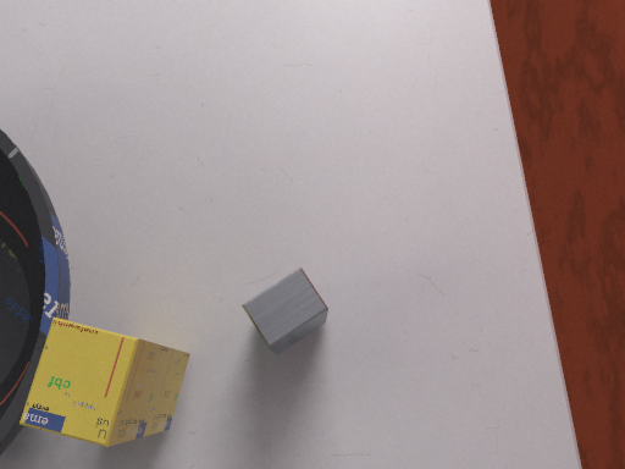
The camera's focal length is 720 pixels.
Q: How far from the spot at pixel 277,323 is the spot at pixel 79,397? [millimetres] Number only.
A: 79
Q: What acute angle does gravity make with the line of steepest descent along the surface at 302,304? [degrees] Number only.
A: 90
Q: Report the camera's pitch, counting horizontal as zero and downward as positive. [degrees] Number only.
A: 78
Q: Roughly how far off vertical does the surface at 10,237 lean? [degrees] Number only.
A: 39
